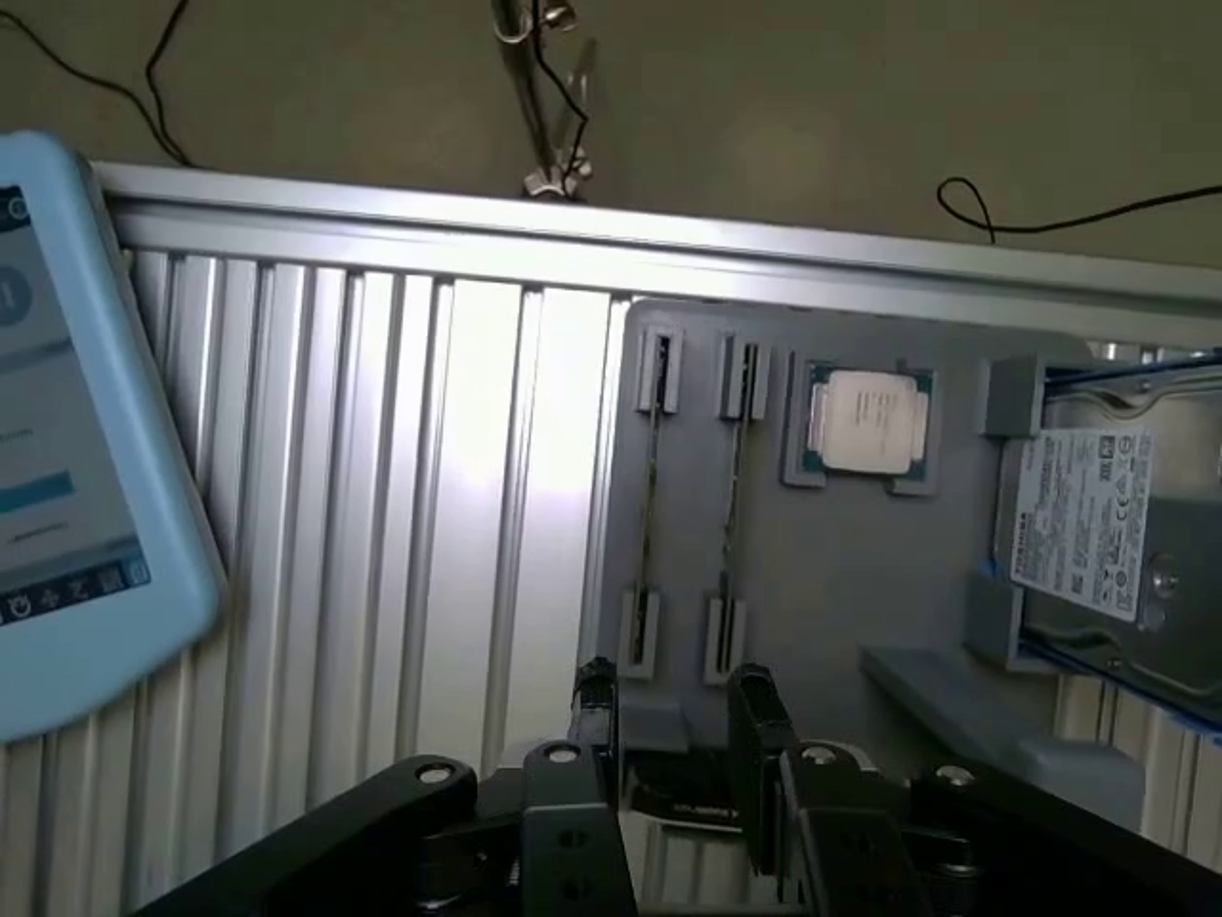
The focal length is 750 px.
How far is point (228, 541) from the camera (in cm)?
33.2
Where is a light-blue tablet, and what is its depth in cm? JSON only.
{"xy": [111, 581], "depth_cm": 29.8}
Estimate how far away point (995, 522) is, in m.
0.330
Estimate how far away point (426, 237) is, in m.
0.333
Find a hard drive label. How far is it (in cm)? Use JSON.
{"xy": [1083, 478], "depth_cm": 26.5}
